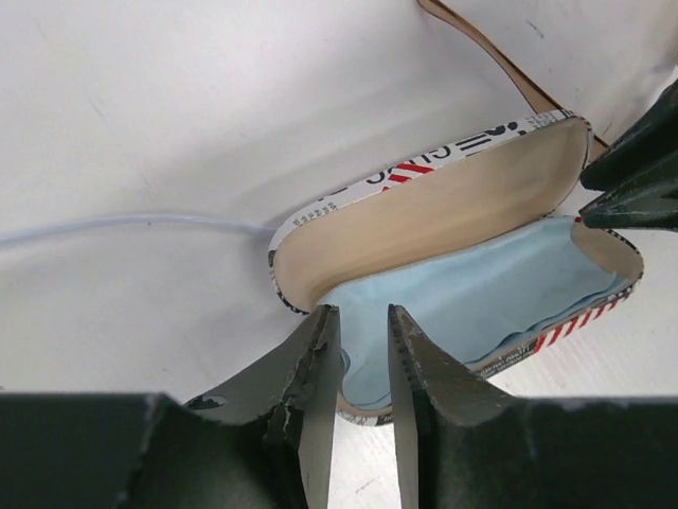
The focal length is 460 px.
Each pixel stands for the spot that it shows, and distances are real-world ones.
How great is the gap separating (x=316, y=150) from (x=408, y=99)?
56mm

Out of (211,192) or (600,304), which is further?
(211,192)

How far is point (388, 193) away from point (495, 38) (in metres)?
0.13

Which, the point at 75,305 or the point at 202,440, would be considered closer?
the point at 202,440

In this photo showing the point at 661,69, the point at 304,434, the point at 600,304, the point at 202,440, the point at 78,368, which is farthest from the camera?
the point at 661,69

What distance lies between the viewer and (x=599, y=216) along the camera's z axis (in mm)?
175

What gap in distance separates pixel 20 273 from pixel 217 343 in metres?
0.09

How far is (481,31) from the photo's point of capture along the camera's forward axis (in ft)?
0.80

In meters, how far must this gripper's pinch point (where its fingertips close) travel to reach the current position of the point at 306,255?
0.06

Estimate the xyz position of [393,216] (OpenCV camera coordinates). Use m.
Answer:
(0.024, -0.017, 0.204)

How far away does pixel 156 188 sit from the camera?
21.8 centimetres

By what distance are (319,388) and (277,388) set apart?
18 millimetres

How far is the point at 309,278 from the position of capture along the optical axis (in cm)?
20.4

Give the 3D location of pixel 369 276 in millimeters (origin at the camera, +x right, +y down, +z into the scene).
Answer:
(15, 10, 219)

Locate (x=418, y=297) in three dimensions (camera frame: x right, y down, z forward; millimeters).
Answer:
(38, 20, 216)

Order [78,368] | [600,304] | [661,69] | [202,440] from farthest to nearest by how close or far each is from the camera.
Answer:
[661,69]
[78,368]
[600,304]
[202,440]

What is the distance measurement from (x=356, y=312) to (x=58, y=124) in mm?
158

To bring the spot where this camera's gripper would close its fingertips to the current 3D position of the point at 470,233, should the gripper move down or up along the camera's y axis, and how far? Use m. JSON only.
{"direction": "up", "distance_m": 0.030}

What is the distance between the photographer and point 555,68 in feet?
0.81

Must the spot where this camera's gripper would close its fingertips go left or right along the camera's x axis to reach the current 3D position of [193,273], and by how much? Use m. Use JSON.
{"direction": "left", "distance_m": 0.076}

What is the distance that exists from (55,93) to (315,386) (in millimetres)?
198

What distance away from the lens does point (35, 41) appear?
0.694 ft

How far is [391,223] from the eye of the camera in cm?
20.7

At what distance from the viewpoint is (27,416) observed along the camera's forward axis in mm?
34

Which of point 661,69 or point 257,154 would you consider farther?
point 661,69

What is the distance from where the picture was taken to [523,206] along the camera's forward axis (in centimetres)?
22.7

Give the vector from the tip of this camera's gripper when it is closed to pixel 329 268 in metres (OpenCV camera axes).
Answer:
(-0.012, -0.013, 0.060)
